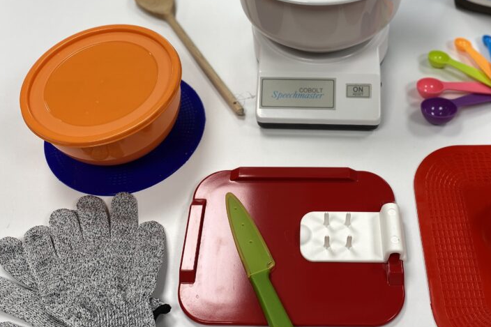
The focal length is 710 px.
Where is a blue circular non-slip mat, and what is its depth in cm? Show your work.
Location: (141, 166)
Opposite edges: (67, 184), (204, 125)
Apparent size = sqrt((204 - 67)**2 + (184 - 125)**2) = 149 px
Real size ~ 16.9 cm
Depth = focal length * real size / apparent size = 710 * 16.9 / 149 = 80.5 cm
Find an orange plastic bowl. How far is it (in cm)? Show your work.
Location: (104, 93)
Opposite edges: (23, 115), (180, 74)
Apparent size = sqrt((180 - 23)**2 + (115 - 74)**2) = 162 px
Real size ~ 17.6 cm
Depth = focal length * real size / apparent size = 710 * 17.6 / 162 = 77.1 cm
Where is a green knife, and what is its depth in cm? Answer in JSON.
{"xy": [263, 283], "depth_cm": 70.1}
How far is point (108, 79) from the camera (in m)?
0.786
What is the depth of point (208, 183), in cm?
78.7
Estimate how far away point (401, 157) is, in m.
0.812
